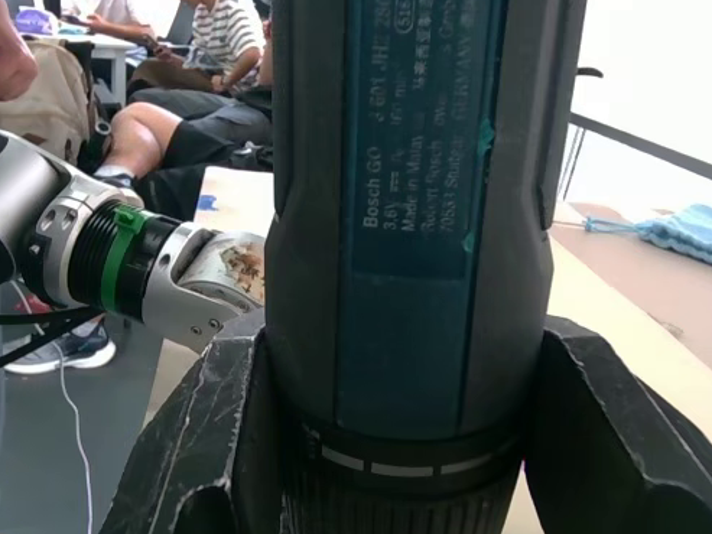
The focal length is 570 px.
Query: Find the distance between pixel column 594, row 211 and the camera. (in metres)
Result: 0.769 metres
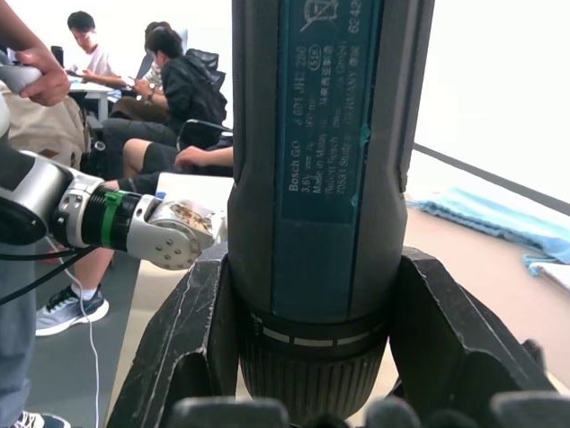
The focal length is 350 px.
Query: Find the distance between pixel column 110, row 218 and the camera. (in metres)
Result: 0.291 metres
